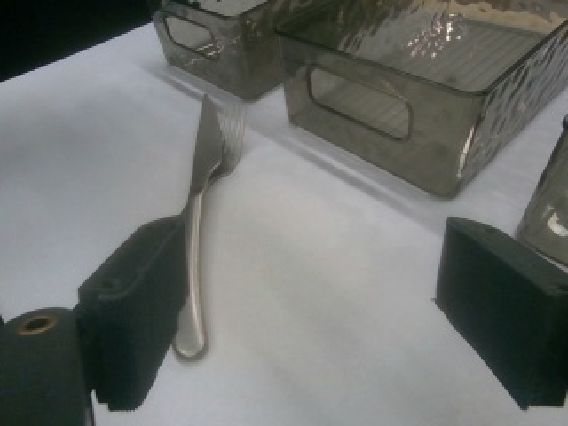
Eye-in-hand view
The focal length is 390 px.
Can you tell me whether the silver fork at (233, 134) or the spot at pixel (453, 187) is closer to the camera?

spot at pixel (453, 187)

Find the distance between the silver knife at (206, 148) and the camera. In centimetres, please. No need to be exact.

29

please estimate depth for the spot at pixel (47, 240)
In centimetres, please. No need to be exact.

26

